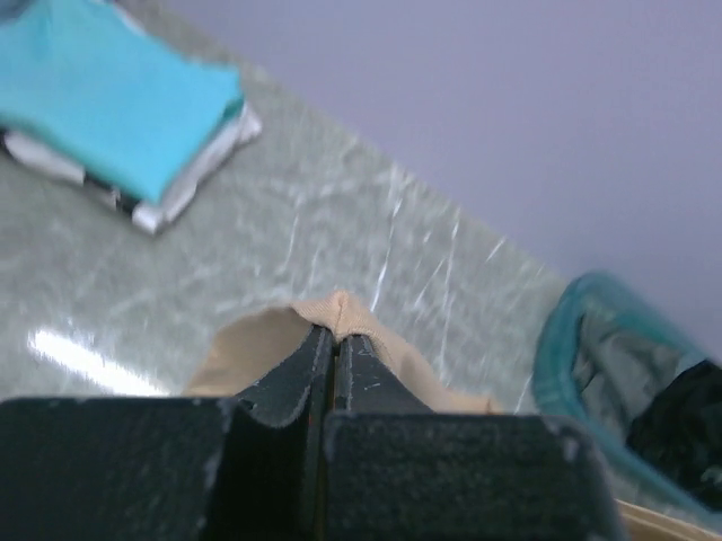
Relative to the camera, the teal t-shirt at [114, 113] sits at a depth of 0.442 m.
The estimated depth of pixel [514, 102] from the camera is 0.533 m.
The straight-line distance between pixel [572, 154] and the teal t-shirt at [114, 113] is 0.531 m.
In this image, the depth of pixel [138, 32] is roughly 0.504 m.
